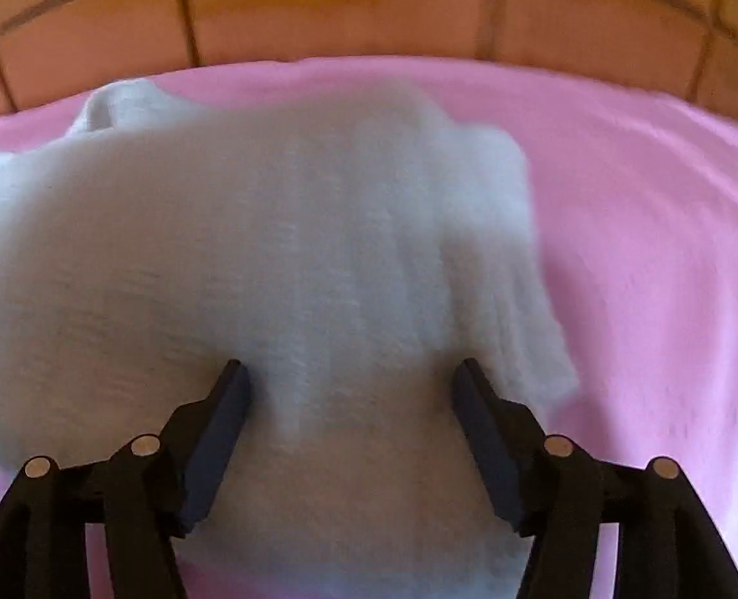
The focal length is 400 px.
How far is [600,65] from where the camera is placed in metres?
0.416

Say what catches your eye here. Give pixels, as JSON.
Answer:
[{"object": "pink bedspread", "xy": [706, 254]}]

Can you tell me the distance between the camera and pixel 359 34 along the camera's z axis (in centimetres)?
41.2

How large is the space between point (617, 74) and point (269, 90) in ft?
1.572

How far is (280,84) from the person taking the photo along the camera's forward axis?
14.45 inches

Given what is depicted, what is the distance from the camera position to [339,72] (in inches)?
14.98

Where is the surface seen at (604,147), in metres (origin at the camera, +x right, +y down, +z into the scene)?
(0.202, -0.125, 0.277)

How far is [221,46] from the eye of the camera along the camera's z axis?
0.411 m

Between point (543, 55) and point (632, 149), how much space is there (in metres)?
0.235

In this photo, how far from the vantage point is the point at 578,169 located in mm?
251

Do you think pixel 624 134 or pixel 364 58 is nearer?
pixel 624 134

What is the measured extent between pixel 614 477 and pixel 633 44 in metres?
0.592

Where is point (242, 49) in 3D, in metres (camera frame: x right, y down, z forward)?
(-0.160, -0.320, 0.419)

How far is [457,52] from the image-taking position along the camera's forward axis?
16.84 inches

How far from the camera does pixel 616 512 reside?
68 mm

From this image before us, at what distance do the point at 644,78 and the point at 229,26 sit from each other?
0.589 metres

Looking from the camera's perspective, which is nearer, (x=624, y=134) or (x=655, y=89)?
(x=624, y=134)
